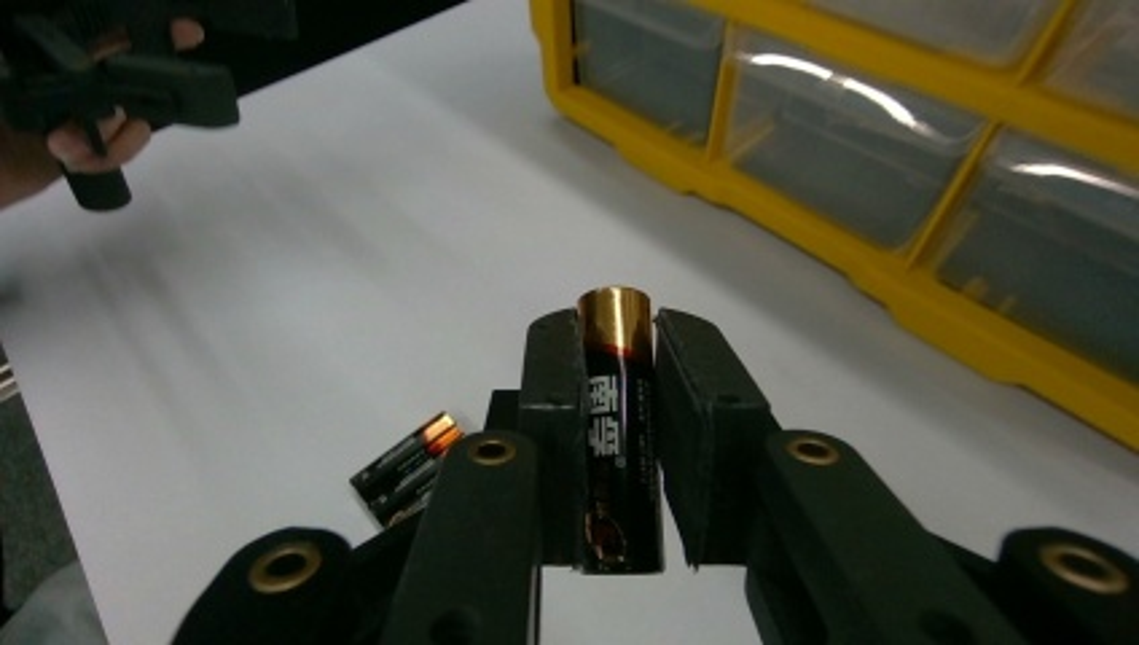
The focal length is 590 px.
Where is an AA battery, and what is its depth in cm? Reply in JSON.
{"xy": [613, 318], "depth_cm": 10.8}
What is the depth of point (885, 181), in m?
0.266
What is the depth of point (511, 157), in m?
0.391
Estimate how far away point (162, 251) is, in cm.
35.6
